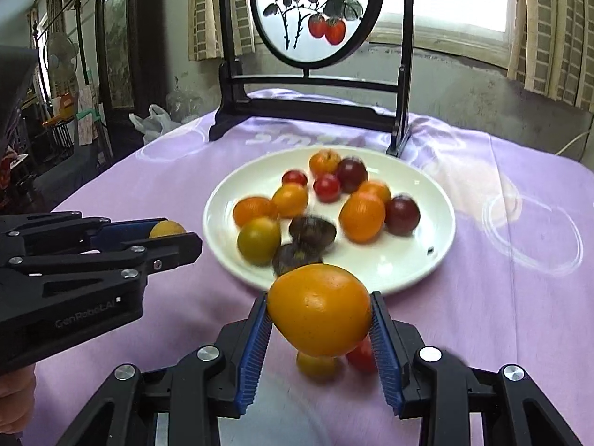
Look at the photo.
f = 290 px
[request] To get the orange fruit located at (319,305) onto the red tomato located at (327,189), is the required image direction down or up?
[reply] Up.
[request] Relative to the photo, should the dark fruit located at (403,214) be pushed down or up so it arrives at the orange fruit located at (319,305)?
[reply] Down.
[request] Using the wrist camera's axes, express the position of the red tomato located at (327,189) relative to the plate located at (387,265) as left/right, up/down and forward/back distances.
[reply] 2.1 in left, 3.0 in up and 2.6 in forward.
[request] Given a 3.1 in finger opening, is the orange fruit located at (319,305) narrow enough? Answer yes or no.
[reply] Yes.
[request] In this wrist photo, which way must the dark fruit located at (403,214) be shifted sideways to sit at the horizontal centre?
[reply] Left.
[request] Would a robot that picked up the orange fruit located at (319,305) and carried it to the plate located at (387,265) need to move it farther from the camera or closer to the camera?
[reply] Farther.
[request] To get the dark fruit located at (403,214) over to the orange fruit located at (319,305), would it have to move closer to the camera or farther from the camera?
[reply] Closer.
